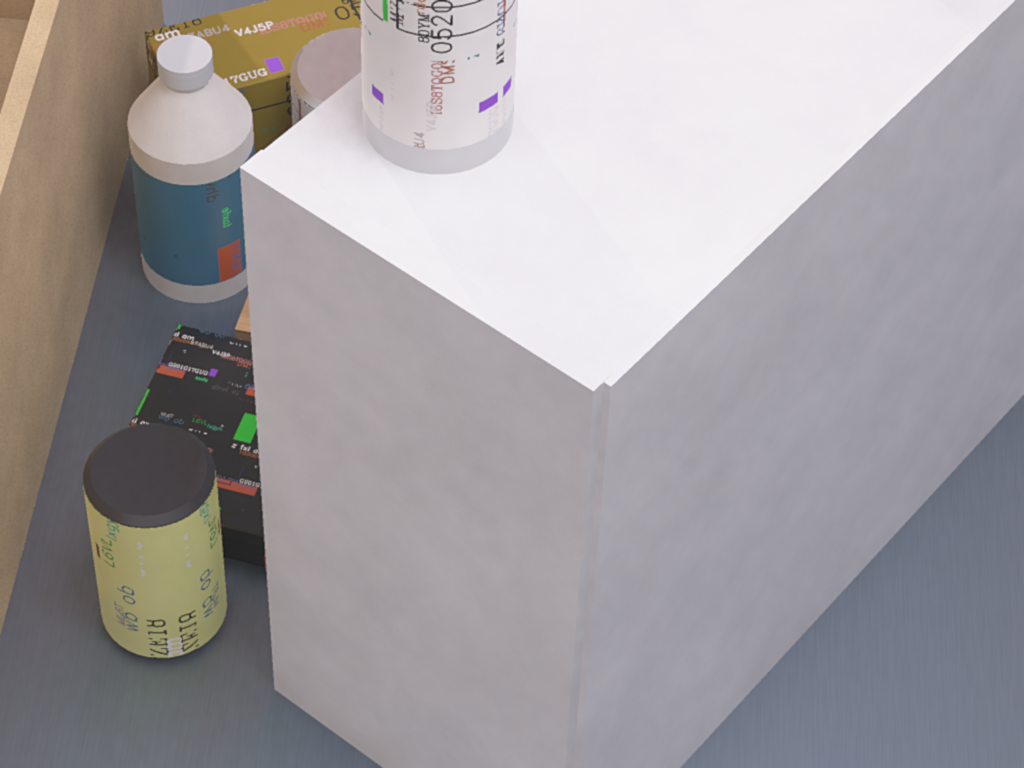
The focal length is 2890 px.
closer to viewer pixel (x=560, y=461) vs the bottle seen at (x=190, y=175):
pixel (x=560, y=461)
camera-to-pixel (x=329, y=89) distance:
163cm
camera depth of the can seen at (x=156, y=539):
143cm
camera depth of pixel (x=729, y=223):
119cm
distance between the bottle seen at (x=190, y=175) and the can seen at (x=156, y=539):
25cm
pixel (x=367, y=749) depth (from camera):
147cm
pixel (x=254, y=88) camera range:
168cm
